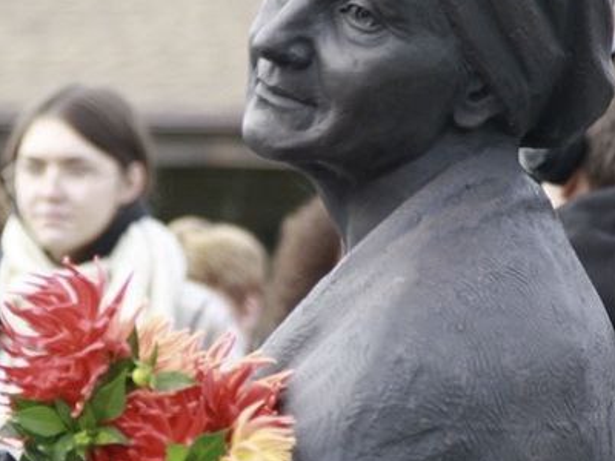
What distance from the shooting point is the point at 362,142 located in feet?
16.3

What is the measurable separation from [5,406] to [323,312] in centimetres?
37

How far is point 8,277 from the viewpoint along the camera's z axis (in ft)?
31.9

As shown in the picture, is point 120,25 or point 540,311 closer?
point 540,311

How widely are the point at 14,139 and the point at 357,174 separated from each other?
5755 millimetres

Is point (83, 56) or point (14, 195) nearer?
point (14, 195)

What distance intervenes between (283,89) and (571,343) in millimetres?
411

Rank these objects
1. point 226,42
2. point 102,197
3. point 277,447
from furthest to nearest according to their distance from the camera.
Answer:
point 226,42, point 102,197, point 277,447

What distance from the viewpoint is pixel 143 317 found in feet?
16.1

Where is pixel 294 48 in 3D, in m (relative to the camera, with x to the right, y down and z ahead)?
(-0.01, -0.19, 4.96)

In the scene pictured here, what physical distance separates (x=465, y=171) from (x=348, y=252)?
187 mm

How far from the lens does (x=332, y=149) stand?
4.98m

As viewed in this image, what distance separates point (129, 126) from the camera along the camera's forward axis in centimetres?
1072

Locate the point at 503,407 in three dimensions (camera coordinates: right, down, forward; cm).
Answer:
(20, 18, 473)

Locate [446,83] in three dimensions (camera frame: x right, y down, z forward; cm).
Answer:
(15, -15, 496)

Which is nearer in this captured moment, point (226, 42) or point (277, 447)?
point (277, 447)

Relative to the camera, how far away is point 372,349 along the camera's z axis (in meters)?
4.75

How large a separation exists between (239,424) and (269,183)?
83.3ft

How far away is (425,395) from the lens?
15.4 ft

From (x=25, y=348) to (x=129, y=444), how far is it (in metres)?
0.17

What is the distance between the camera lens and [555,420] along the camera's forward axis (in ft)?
15.7

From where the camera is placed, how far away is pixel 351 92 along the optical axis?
4915 millimetres

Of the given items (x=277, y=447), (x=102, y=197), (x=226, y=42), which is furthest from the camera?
(x=226, y=42)
